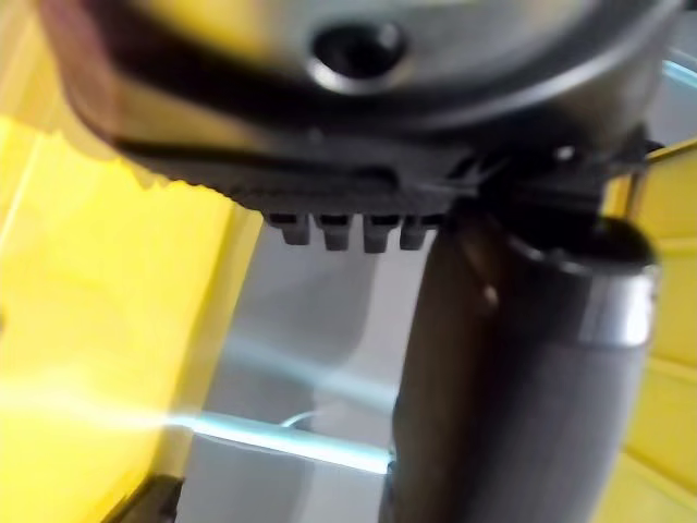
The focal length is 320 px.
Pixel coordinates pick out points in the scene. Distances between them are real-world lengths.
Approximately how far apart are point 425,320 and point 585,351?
3.0cm

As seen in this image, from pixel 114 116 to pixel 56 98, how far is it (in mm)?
113

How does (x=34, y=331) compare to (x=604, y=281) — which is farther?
(x=34, y=331)

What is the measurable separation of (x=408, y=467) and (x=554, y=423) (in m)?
0.037

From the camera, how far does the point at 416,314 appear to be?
7.5cm

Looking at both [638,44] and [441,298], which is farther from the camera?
[441,298]

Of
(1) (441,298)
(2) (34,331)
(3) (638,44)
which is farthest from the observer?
(2) (34,331)

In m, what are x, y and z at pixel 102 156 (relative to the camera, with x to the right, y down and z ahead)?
(-0.125, -0.059, 0.155)

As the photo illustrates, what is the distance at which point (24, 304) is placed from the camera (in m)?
0.129

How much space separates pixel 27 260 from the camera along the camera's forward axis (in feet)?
0.411

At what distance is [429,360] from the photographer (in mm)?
65

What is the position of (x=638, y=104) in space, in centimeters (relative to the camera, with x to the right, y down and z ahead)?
(4.1, -2.6, 4.8)

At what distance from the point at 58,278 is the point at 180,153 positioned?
147 millimetres

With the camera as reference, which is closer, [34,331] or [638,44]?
[638,44]

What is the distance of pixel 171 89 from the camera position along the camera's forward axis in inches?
1.71

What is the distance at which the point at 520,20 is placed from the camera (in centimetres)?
4.0

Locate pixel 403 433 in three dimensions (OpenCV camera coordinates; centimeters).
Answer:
(0.9, 3.6, 7.6)

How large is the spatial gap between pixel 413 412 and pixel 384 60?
65 mm

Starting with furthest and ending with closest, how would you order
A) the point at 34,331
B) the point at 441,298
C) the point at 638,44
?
the point at 34,331 > the point at 441,298 > the point at 638,44

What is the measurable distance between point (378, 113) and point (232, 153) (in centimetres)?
2.3

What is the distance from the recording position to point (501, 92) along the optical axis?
4.3cm

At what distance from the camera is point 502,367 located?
4.8cm

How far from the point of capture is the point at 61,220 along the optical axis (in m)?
0.139
